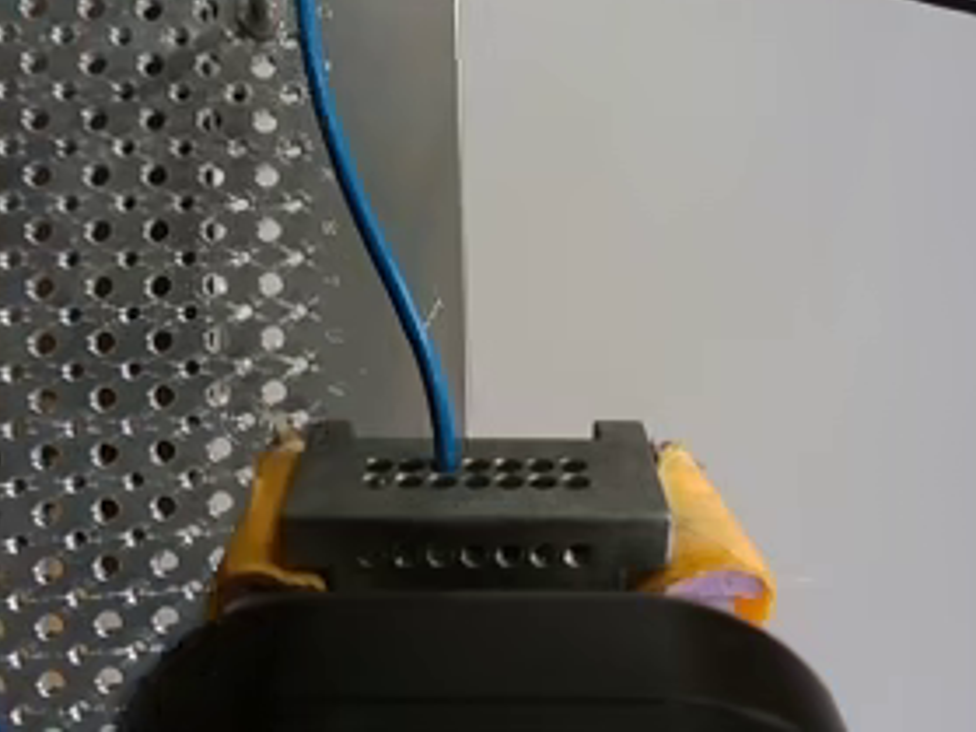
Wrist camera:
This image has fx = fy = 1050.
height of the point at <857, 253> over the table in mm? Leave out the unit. 0
